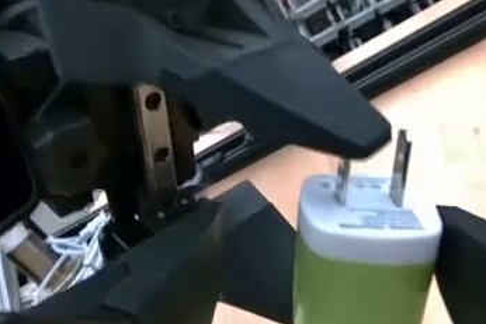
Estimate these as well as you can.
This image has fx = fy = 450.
Measured sideways from the fingers, the position of the green-and-white wall charger at column 365, row 270 is 0.007 m to the right.
The range from the camera to the green-and-white wall charger at column 365, row 270 is 0.091 m.
